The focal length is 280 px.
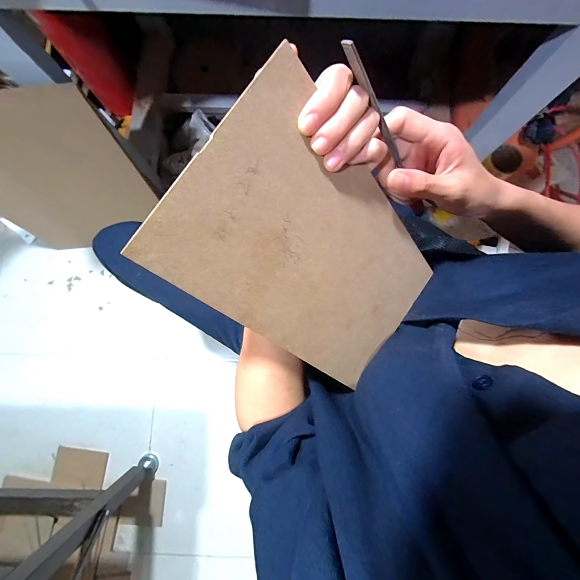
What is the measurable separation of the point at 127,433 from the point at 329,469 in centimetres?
97.6

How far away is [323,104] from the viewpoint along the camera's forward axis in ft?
0.57

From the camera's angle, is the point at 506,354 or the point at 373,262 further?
the point at 373,262

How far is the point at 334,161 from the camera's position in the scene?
0.636 feet

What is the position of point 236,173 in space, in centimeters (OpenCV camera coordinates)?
(-3.2, -7.0, 17.0)

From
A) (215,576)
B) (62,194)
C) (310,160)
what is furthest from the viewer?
(215,576)

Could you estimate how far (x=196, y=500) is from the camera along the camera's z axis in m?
0.90

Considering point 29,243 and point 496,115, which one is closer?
point 496,115

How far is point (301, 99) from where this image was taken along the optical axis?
0.584 ft

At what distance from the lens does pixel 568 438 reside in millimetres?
132

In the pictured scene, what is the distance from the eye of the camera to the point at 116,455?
906 mm

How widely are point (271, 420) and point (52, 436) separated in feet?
3.49

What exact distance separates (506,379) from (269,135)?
0.21m

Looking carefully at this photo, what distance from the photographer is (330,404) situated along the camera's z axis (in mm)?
260

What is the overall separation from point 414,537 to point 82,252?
3.894 ft

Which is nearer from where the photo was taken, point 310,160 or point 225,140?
point 225,140

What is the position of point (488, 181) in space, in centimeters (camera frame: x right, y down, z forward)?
(17.2, -9.4, 24.5)

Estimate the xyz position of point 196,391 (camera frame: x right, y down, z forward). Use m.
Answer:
(-0.326, 0.353, 0.985)

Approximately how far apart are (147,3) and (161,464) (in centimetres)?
110.5

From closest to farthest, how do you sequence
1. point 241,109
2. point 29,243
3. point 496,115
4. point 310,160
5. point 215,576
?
point 241,109
point 310,160
point 496,115
point 215,576
point 29,243

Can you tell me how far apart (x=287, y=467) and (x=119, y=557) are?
1054mm

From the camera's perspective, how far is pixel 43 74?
505 mm

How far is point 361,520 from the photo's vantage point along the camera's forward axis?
0.533 feet
